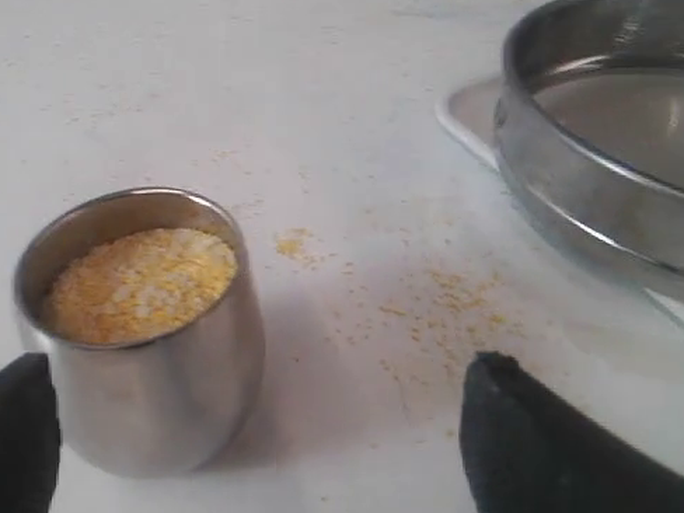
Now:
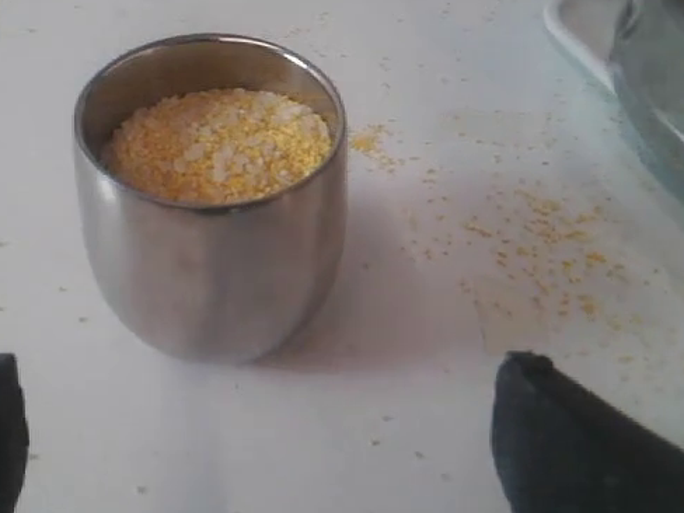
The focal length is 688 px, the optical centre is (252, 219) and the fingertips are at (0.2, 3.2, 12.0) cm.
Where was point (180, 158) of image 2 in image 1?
[109, 300]
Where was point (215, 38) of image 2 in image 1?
[132, 192]
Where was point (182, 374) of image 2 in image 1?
[139, 494]
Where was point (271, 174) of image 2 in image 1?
[187, 303]
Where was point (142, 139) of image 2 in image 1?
[76, 288]
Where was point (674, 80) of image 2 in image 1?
[539, 159]
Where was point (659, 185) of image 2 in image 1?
[546, 244]
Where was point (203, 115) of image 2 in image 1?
[129, 258]
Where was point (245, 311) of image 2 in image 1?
[183, 427]
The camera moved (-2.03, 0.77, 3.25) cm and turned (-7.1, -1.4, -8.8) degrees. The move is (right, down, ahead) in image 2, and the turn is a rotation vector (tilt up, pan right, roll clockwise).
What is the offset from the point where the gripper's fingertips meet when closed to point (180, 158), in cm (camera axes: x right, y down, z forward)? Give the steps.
Same point in image 1: (109, 300)
Lens distortion: small
Corrected for the turn = (109, 300) rotated by (7.1, 1.4, 8.8) degrees = (123, 193)
Disparity in x = 123 − 180 = -57 px
Pixels from centre = 123 − 252 = -129 px
Depth = (focal length × move right − pixels from centre × move ahead) / disparity = (688 × (-2.03) − (-129) × 3.25) / (-57) = (-1396.64 − (-419.25)) / (-57) = -977.39 / (-57) = 17.1 cm
Right of the camera = (x − centre x) × depth / focal length = (180 − 252) × 17.1 / 688 = -1.8 cm
Down from the camera = (y − centre y) × depth / focal length = (158 − 219) × 17.1 / 688 = -1.5 cm
Offset = (right, down, depth) − fingertips = (-1.8, -1.5, 17.1) − (0.2, 3.2, 12.0) = (-2.0, -4.7, 5.1) cm
Between the fingers? no
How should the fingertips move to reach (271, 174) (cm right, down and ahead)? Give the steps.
Same point in image 1: (187, 303)
Lens distortion: small
Corrected for the turn = (187, 303) rotated by (7.1, 1.4, 8.8) degrees = (199, 208)
Disparity in x = 199 − 271 = -72 px
Pixels from centre = 199 − 252 = -53 px
Depth = (focal length × move right − pixels from centre × move ahead) / disparity = (688 × (-2.03) − (-53) × 3.25) / (-72) = (-1396.64 − (-172.25)) / (-72) = -1224.39 / (-72) = 17.0 cm
Right of the camera = (x − centre x) × depth / focal length = (271 − 252) × 17.0 / 688 = 0.5 cm
Down from the camera = (y − centre y) × depth / focal length = (174 − 219) × 17.0 / 688 = -1.1 cm
Offset = (right, down, depth) − fingertips = (0.5, -1.1, 17.0) − (0.2, 3.2, 12.0) = (0.3, -4.3, 5.0) cm
Between the fingers? no
